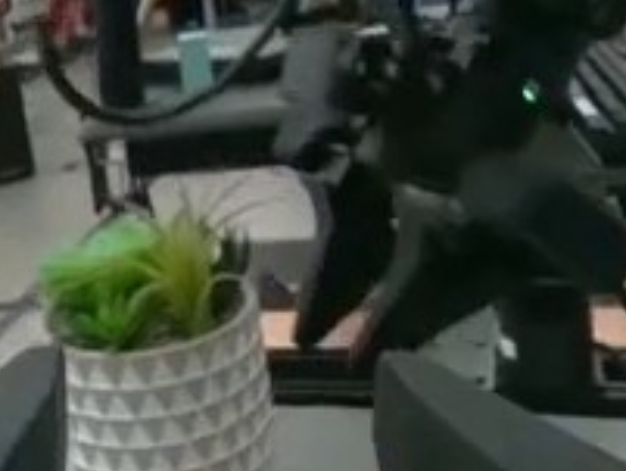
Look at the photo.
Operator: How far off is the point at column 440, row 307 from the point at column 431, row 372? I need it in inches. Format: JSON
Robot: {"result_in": 12.3}
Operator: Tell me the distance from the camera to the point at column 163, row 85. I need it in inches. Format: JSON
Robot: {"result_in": 42.1}
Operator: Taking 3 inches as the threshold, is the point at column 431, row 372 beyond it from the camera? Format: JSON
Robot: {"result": true}
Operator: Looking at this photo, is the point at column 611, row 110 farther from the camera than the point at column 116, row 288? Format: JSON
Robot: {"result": true}
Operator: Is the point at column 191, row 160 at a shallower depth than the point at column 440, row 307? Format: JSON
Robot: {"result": false}
